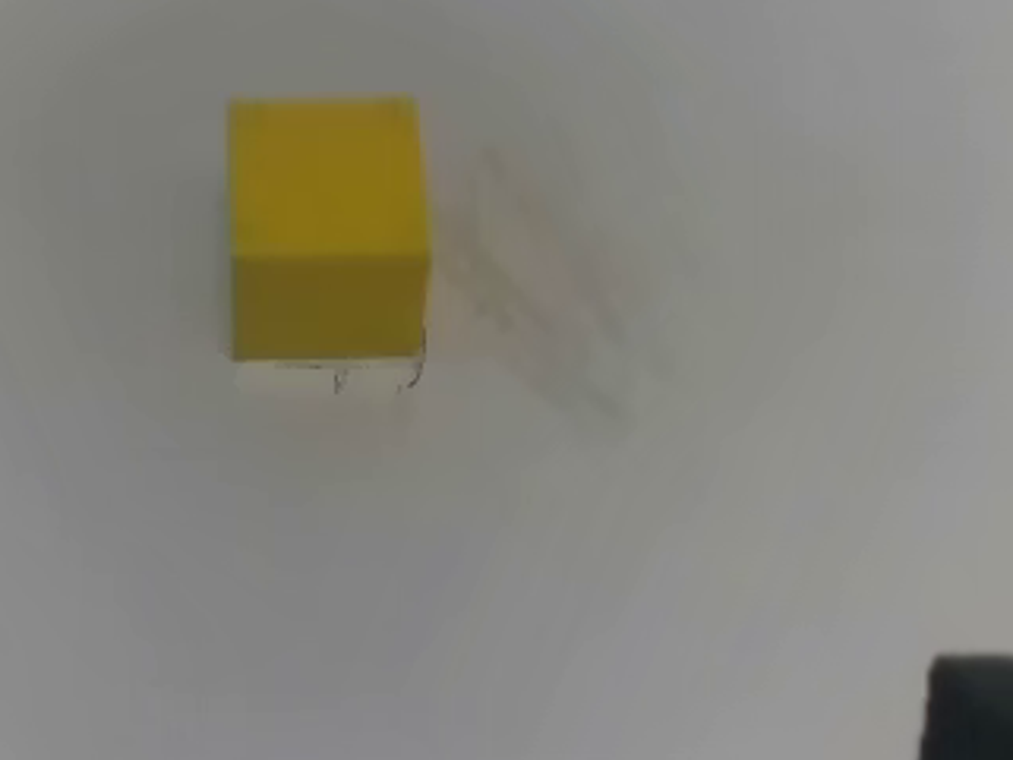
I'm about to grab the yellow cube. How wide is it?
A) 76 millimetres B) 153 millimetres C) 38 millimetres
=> C)
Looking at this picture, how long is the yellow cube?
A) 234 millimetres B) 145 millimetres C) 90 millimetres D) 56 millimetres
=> D)
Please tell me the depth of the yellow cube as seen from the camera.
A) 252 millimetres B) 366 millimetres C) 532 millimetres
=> B)
